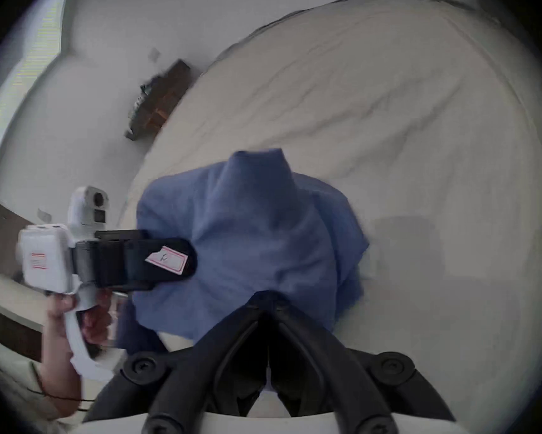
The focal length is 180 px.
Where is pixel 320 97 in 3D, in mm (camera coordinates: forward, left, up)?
(191, -64, 151)

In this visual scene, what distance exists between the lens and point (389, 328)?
0.280ft

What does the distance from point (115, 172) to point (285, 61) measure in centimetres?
221.7

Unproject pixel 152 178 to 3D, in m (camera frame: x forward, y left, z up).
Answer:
(0.513, 0.402, 0.131)

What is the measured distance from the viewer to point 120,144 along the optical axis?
58.97 inches

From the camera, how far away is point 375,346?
8.5 cm

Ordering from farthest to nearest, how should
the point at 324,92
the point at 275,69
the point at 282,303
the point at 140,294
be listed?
the point at 275,69 > the point at 324,92 > the point at 140,294 > the point at 282,303

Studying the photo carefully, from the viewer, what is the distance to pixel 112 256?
4.26 inches

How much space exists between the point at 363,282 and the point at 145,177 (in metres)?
0.804

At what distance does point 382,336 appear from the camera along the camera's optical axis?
0.281ft

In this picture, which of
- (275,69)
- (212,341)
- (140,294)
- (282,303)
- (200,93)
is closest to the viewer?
(212,341)

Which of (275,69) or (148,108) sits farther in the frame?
(148,108)

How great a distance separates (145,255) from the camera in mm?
122

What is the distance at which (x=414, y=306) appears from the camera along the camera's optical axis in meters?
0.082

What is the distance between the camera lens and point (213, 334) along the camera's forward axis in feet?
0.207

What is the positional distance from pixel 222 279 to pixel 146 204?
0.308 feet

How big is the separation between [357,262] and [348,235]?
0.020 meters

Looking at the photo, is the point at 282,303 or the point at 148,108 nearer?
the point at 282,303

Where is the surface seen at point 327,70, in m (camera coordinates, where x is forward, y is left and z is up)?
(0.207, -0.087, 0.225)

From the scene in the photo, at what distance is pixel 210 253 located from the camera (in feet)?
0.414

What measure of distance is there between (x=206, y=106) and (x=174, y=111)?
0.692 m

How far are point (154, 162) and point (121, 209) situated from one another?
1.688 m

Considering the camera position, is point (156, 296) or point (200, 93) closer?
point (156, 296)
